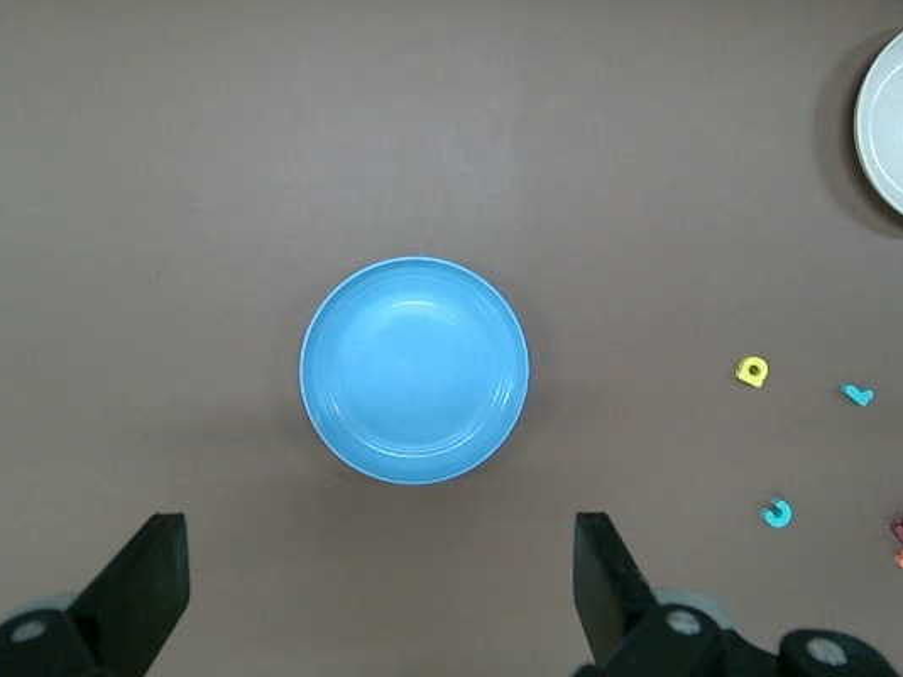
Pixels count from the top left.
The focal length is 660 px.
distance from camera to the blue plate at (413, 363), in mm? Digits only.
582
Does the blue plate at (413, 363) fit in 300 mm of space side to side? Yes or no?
Yes.
